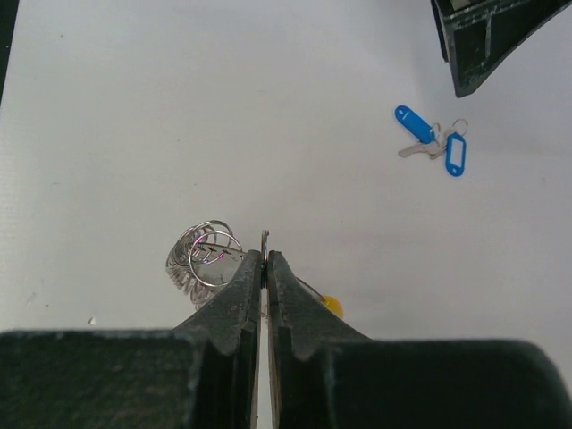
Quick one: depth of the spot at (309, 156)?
The camera is 33.4cm from the spot at (309, 156).

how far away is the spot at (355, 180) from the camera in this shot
It's 34.5cm away.

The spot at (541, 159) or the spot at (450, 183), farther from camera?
That's the spot at (541, 159).

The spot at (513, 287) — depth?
Close to 38.0cm.

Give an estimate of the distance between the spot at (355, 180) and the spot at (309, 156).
approx 4.7cm

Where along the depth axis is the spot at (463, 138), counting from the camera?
Roughly 40.7cm.

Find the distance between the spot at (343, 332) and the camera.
It's roughly 7.6cm from the lens.

